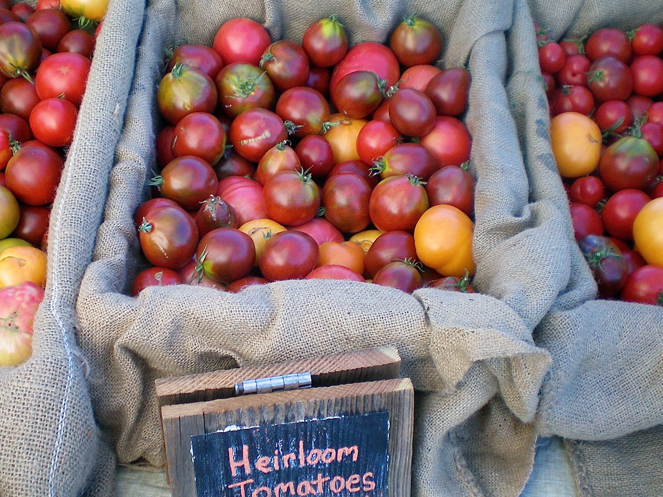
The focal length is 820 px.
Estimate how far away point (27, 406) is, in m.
0.655
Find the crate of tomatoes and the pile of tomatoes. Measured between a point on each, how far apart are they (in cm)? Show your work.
Crate of tomatoes: at (323, 193), depth ≈ 90.4 cm
Pile of tomatoes: at (310, 163), depth ≈ 93.1 cm
Gap in the image plane ≈ 3.8 cm
Depth gap = 93.1 − 90.4 = 2.7 cm
Distance = √(gap in the image plane² + depth gap²) = √(3.8² + 2.7²) = 4.7 cm
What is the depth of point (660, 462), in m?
0.757
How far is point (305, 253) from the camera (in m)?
0.804
